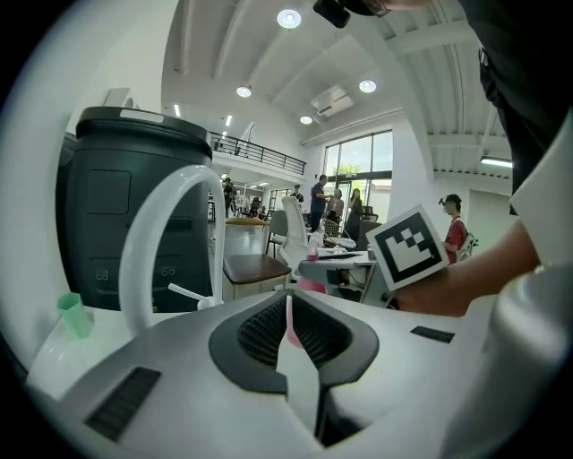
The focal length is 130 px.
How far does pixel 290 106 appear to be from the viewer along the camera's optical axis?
462.6 centimetres

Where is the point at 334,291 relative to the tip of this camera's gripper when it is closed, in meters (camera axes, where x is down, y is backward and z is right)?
(0.034, -0.060, 0.056)

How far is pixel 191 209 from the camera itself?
0.407 meters

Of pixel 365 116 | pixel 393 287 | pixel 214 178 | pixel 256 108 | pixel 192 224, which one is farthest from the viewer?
pixel 256 108

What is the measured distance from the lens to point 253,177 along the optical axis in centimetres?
598.1

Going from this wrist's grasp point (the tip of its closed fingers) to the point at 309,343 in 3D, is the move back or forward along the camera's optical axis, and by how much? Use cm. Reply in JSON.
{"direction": "back", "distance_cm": 3.0}

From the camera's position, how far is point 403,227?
0.109 meters

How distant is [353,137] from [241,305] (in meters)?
6.850

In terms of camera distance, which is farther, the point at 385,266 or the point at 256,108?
the point at 256,108

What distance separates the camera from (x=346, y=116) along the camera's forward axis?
4.343 meters

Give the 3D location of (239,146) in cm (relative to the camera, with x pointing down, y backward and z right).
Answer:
(-348.2, -507.1, -204.0)

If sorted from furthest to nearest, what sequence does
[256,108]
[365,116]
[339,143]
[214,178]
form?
[339,143]
[256,108]
[365,116]
[214,178]

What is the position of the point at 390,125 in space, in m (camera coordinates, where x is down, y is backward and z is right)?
(-3.589, -3.359, 3.615)

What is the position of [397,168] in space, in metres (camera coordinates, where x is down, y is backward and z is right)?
(-1.966, -3.483, 3.569)

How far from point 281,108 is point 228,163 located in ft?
11.195

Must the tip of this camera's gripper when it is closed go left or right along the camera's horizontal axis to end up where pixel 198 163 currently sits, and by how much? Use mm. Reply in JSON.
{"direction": "left", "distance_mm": 323}

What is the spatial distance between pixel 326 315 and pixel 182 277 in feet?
1.778

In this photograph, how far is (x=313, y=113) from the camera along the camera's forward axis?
4.872 m

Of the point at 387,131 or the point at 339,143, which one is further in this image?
the point at 339,143

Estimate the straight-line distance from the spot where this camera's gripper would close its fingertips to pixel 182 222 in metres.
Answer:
0.460

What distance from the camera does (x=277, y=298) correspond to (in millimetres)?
94

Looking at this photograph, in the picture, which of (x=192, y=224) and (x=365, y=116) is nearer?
(x=192, y=224)

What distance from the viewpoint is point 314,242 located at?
23.6 centimetres

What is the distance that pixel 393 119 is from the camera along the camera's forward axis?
3.202 m

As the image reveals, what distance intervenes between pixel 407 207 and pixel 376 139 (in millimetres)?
2997

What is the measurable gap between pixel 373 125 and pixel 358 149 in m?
1.158

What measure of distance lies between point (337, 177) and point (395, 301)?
21.477ft
